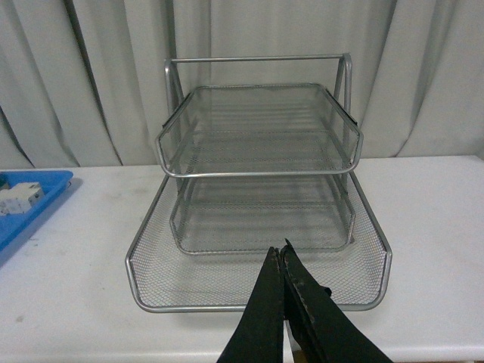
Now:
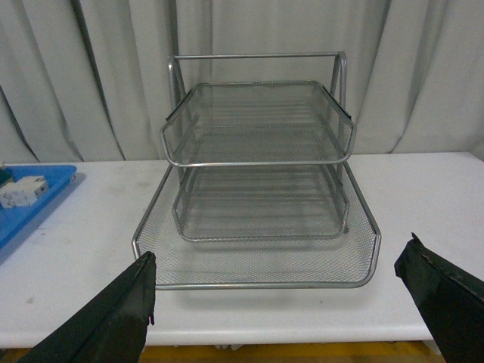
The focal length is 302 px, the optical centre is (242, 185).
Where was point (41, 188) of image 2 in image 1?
[36, 195]
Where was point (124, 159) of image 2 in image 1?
[121, 164]
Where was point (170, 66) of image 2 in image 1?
[167, 69]
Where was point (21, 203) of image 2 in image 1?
[15, 211]
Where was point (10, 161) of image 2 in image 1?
[4, 166]
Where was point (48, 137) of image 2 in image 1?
[42, 142]
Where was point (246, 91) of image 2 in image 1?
[247, 94]
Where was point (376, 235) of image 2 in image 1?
[387, 252]
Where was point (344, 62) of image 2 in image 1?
[349, 65]
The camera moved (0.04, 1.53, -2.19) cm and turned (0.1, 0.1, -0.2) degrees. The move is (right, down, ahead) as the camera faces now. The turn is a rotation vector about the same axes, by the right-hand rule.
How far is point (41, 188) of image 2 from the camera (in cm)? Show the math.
Same point in image 1: (36, 195)
Lens distortion: small
With the camera's turn undone = (36, 195) rotated by (-0.1, -0.1, 0.2) degrees = (35, 195)
Shift in y = 195 - 188 = 7 px, too small to triangulate
Depth ≈ 61.6 cm
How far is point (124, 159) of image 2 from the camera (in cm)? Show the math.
Same point in image 1: (121, 164)
Lens distortion: small
With the camera's turn undone = (121, 164) rotated by (-0.1, -0.1, 0.2) degrees = (120, 164)
Shift in y = 164 - 159 = 5 px, too small to triangulate
Depth ≈ 76.7 cm
